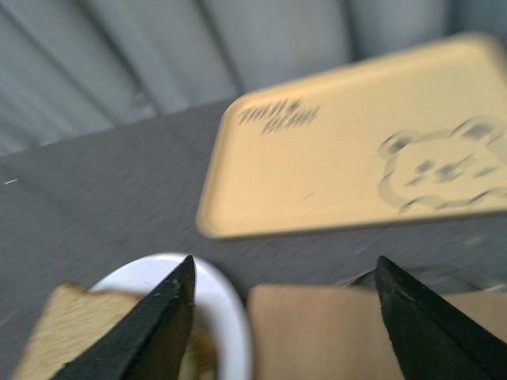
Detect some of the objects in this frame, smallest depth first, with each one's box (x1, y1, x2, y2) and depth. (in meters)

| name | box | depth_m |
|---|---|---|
| brown wooden board | [248, 285, 507, 380] | 0.225 |
| bread slice | [12, 283, 216, 380] | 0.239 |
| white plate | [90, 253, 253, 380] | 0.251 |
| beige bear tray | [197, 34, 507, 238] | 0.300 |
| gray curtain | [0, 0, 507, 154] | 0.454 |

